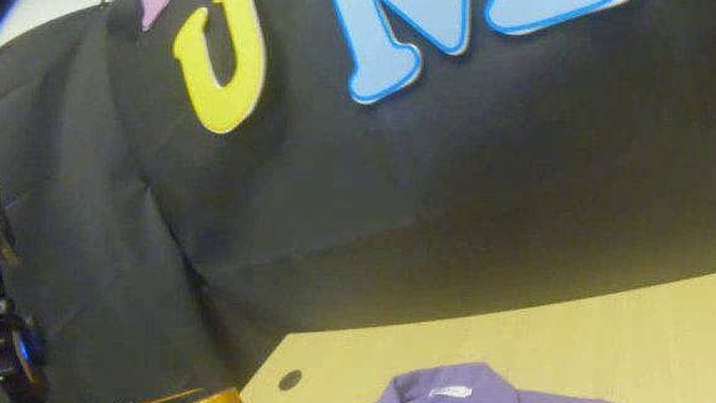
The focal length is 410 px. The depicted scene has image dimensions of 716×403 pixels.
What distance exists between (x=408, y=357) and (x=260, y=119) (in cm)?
47.3

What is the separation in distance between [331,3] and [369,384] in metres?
0.581

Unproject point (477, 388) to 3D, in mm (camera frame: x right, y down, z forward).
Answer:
(113, 227, 372)

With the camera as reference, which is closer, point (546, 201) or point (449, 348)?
point (546, 201)

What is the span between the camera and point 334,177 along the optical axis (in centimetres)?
57.7

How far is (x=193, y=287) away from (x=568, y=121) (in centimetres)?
98.2

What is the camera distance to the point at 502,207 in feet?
1.451

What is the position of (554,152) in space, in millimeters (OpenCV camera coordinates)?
(199, -62, 377)

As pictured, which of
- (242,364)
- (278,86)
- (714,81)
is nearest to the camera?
(714,81)

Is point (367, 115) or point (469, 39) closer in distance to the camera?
point (469, 39)

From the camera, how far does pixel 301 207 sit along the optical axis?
652mm

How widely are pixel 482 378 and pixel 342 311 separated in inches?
15.13

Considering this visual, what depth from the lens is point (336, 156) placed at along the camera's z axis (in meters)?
0.560

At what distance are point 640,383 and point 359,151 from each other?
0.452 meters

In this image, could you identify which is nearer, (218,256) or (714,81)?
(714,81)

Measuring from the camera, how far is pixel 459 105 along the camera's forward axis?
41.6cm

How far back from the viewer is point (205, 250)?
89.3 centimetres

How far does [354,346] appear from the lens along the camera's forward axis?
2.127 ft

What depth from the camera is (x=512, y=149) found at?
402 millimetres

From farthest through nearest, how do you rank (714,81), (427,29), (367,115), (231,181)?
(231,181) → (367,115) → (427,29) → (714,81)

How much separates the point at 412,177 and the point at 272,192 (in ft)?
0.941

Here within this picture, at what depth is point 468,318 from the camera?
0.549 m

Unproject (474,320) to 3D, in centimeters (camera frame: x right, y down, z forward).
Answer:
(16.1, 19.4, 53.6)
